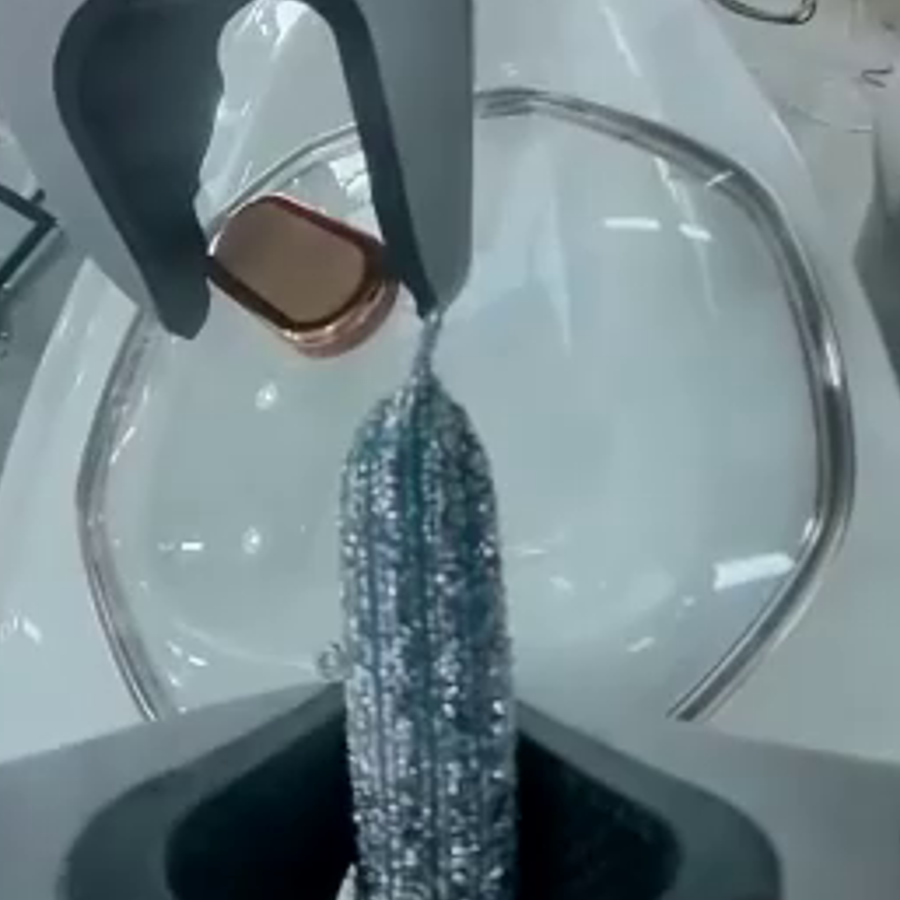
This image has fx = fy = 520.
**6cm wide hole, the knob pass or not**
yes

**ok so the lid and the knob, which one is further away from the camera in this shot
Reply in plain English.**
Probably the lid.

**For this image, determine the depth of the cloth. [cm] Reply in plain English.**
Estimated at 6.6cm.

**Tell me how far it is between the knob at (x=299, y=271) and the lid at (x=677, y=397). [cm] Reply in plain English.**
Looks like 12.6cm.

